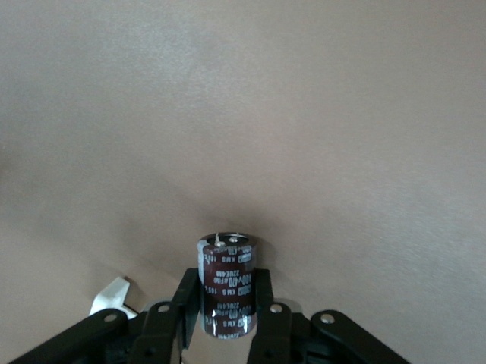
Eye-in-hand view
| the electrolytic capacitor len (cm) | 5 |
| range to the electrolytic capacitor (cm) | 14 |
